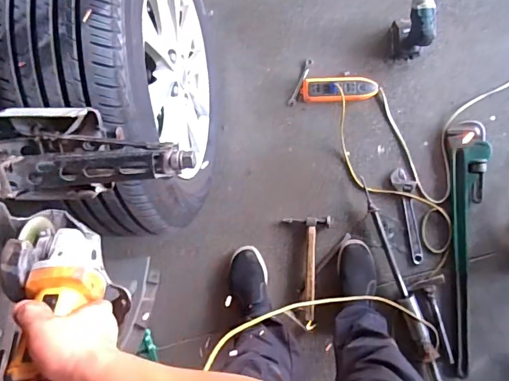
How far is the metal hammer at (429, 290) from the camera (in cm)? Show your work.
Opposite edges: (440, 273), (451, 364)
True span parallel to the image plane ≈ 27.4 cm
Span in the image = √((451 - 440)² + (364 - 273)²) = 92 px
Focal length ≈ 410 px
Distance = focal length · true span / span in the image = 410 · 27.4 / 92 = 122.1 cm
